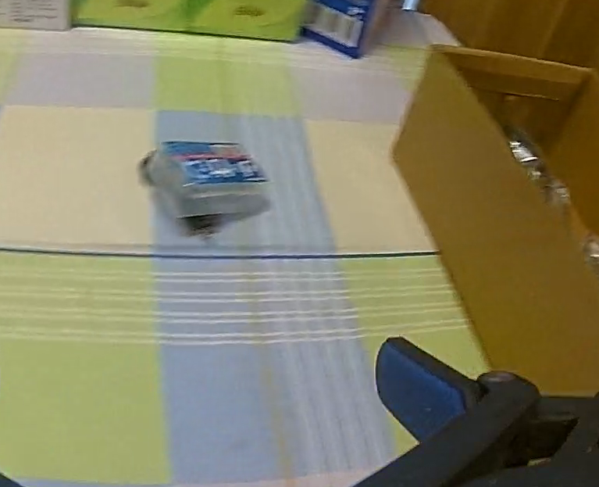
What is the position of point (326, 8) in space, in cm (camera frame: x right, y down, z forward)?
(3.8, -27.2, 64.8)

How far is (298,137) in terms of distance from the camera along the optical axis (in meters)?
0.55

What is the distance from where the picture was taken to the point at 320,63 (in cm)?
65.3

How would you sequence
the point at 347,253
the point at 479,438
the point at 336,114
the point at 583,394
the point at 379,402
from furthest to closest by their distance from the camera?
1. the point at 336,114
2. the point at 347,253
3. the point at 379,402
4. the point at 583,394
5. the point at 479,438

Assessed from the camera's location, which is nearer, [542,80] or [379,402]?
[379,402]

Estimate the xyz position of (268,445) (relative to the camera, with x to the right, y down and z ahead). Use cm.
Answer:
(-1.6, 12.3, 34.2)

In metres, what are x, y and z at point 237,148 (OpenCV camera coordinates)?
(-0.049, -0.076, 0.462)

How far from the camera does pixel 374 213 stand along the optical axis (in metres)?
0.51

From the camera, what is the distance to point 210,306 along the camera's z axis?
1.312ft

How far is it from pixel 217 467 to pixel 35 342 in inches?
5.50

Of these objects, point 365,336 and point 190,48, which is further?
point 190,48

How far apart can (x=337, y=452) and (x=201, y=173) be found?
213mm

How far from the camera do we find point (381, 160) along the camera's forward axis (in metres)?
0.56

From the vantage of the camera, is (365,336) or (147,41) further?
(147,41)

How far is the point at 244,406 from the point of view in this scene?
0.36 meters

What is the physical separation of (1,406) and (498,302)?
0.34 metres

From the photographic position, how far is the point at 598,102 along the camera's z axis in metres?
0.54

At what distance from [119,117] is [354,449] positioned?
34.9 centimetres

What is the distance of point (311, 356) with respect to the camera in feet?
1.30

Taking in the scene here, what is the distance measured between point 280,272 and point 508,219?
0.17 meters

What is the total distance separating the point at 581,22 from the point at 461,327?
77.6cm

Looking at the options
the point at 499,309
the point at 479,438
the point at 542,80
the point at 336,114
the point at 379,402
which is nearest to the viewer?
the point at 479,438

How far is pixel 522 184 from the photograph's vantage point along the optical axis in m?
0.38
